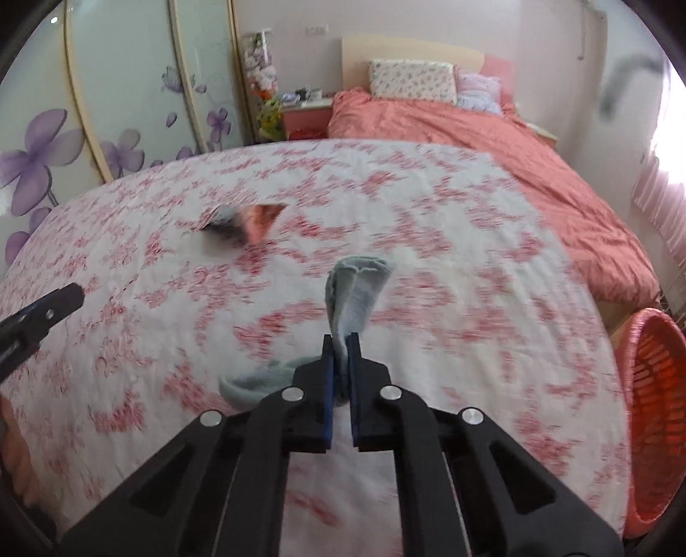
In three-dimensional space, how far apart are point (434, 164) and point (204, 279)?
293 millimetres.

What's the distance from my viewpoint to point (434, 164)?
300 millimetres.

Tell me the distance between the camera and point (119, 239).
236 millimetres.

Compute the depth of point (263, 459) in camera coordinates.
48 millimetres.

is point (493, 384) behind point (520, 135) depth-wise
No.

Say how far point (361, 189) is from point (493, 384).
215 millimetres.

Find the depth of point (204, 279).
187 millimetres.

How far away from the viewer does point (361, 189) sit?
259 millimetres.

